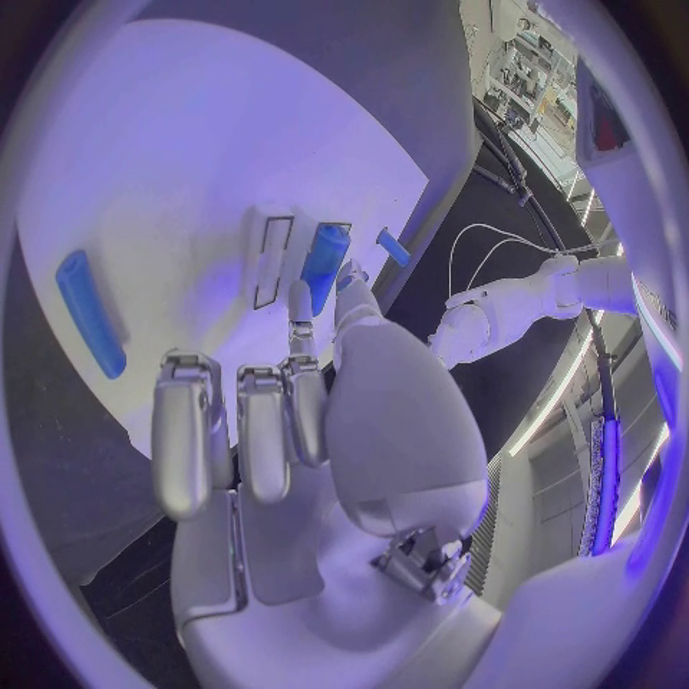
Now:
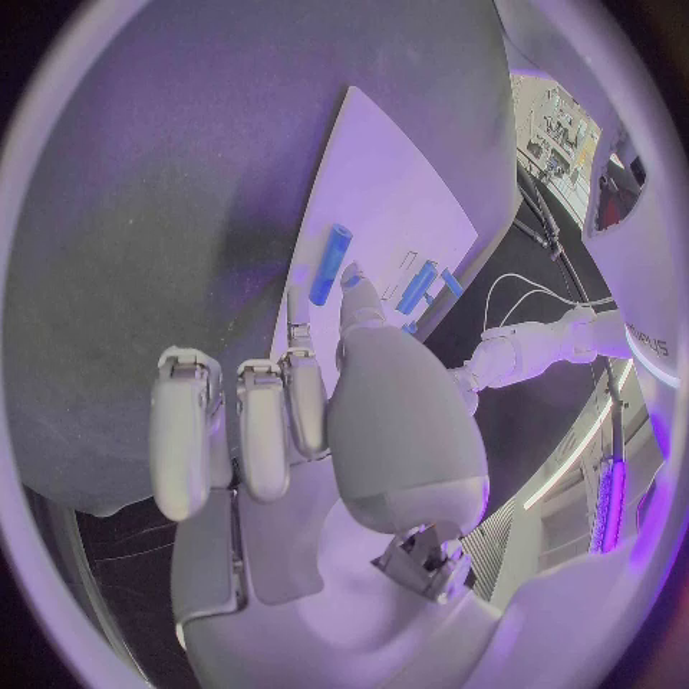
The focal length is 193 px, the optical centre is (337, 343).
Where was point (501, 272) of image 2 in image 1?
[464, 223]
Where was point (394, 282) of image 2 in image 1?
[269, 275]
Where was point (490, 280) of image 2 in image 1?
[452, 235]
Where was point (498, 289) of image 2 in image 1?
[462, 244]
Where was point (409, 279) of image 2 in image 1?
[302, 261]
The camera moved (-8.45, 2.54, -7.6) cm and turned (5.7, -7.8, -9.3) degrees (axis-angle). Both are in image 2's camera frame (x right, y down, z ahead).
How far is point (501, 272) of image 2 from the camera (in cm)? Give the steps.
Match in image 1: (464, 223)
Lens distortion: too large to triangulate
Estimated depth: about 57.8 cm
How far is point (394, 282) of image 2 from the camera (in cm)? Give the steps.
Match in image 1: (269, 275)
Lens distortion: too large to triangulate
Estimated depth: about 20.4 cm
